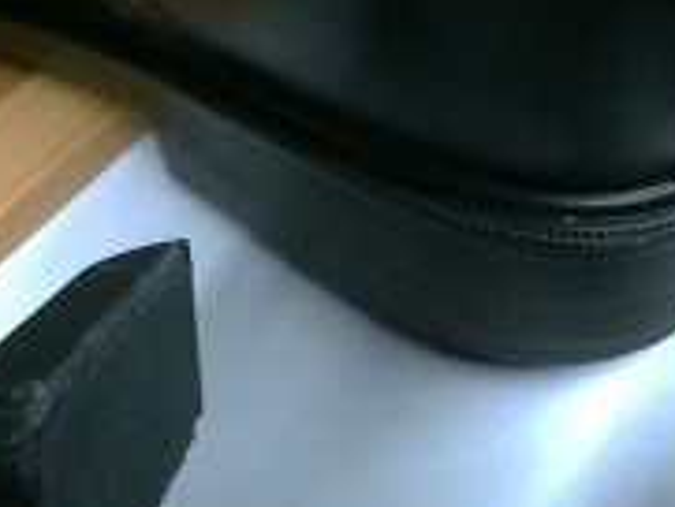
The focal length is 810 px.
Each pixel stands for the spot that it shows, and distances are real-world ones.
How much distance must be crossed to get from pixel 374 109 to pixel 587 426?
0.061 metres

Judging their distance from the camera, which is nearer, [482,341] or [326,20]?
[326,20]

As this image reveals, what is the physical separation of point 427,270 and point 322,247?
21 millimetres

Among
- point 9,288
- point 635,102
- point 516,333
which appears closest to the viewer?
point 635,102

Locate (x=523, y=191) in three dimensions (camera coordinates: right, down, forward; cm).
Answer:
(2.6, -0.9, 11.1)

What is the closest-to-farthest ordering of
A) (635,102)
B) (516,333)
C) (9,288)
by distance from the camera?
(635,102) → (516,333) → (9,288)

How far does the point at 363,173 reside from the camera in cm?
11.9

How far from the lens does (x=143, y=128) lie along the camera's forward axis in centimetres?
16.2

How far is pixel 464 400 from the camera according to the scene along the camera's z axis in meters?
0.132

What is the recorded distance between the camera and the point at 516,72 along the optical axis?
0.096 meters

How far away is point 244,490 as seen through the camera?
5.08 inches

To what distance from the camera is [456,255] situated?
118 mm

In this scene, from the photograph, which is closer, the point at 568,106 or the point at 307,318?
the point at 568,106

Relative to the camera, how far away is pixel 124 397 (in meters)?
0.082

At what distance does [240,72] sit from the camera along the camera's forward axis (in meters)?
0.125

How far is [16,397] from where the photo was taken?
0.226 feet

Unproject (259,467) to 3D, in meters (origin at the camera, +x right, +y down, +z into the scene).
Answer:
(-0.012, 0.034, 0.130)

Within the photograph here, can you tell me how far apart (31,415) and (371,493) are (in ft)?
0.230

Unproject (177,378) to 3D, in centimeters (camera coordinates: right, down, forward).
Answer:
(-1.7, 1.4, 9.4)

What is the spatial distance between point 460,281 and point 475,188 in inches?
0.62

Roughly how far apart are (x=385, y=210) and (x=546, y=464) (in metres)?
0.048

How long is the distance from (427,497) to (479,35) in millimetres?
71
